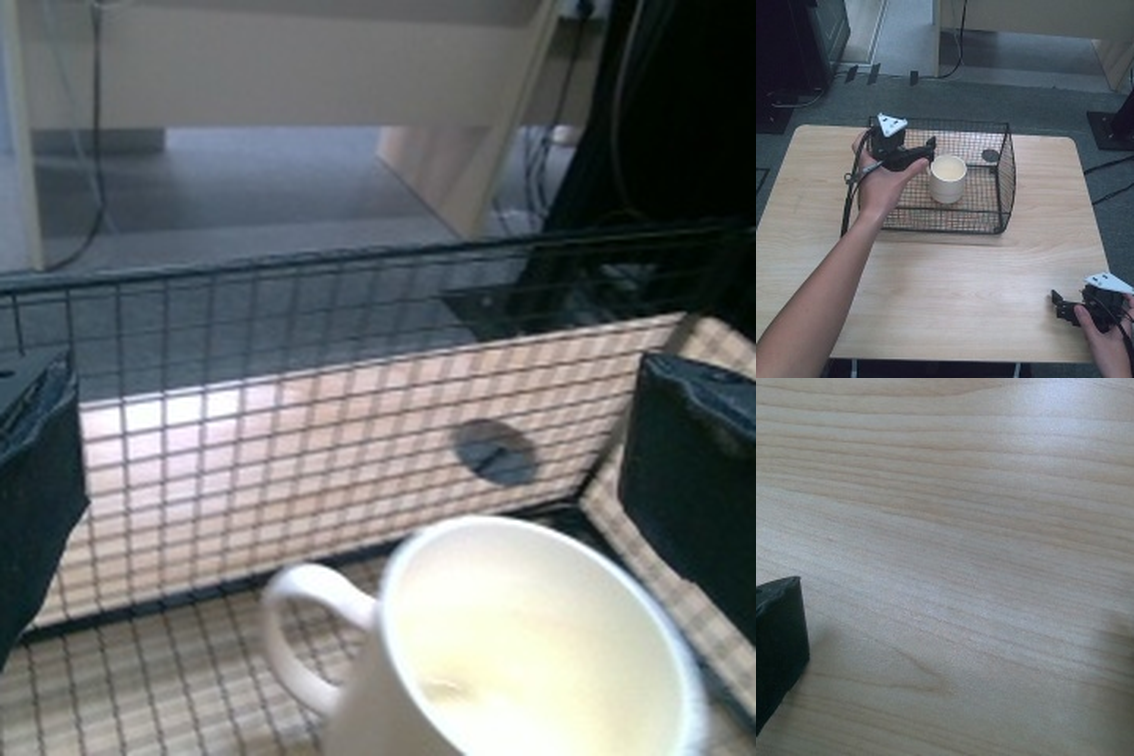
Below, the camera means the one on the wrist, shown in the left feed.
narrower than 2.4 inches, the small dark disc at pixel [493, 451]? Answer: Yes
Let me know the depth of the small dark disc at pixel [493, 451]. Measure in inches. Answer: ~14.8 inches
